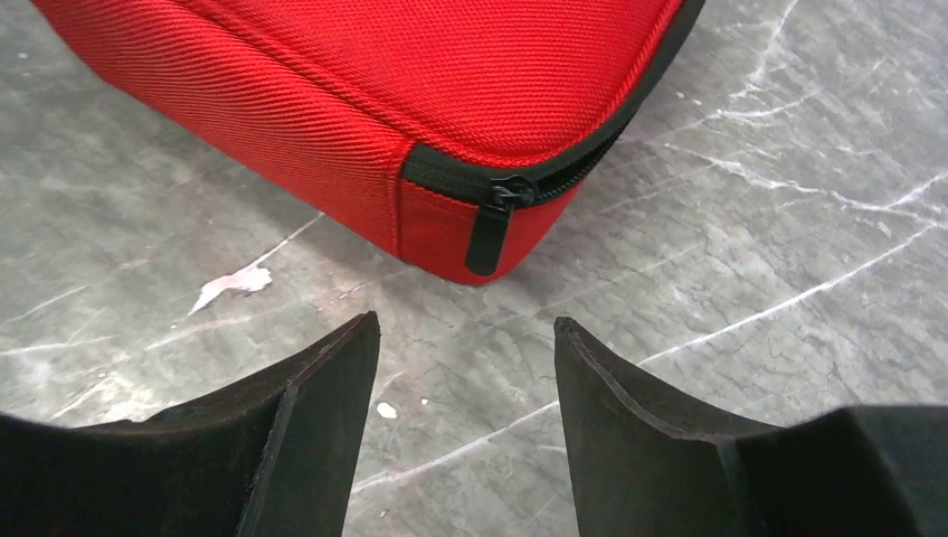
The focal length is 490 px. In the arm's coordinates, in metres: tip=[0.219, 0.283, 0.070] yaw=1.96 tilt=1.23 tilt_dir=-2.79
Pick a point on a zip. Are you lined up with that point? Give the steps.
Zip: at (504, 190)
Going straight down, the gripper lands at: (452, 360)
Offset right in the image ~ 0.008 m
Offset up in the image ~ 0.031 m
Image right, in the arm's axes = (cos(yaw), sin(yaw)) = (cos(1.96), sin(1.96)) = (-0.379, 0.925)
Image up, in the arm's axes = (-sin(yaw), cos(yaw)) = (-0.925, -0.379)
Move = offset right * image right + offset up * image up = 0.008 * (-0.379, 0.925) + 0.031 * (-0.925, -0.379) = (-0.032, -0.004) m
New position = tip + move = (0.219, 0.283) + (-0.032, -0.004) = (0.187, 0.279) m
Distance to move = sqrt((-0.032)**2 + (-0.004)**2) = 0.032 m
Lined up (within 0.02 m)? 0.032 >= 0.02, so no
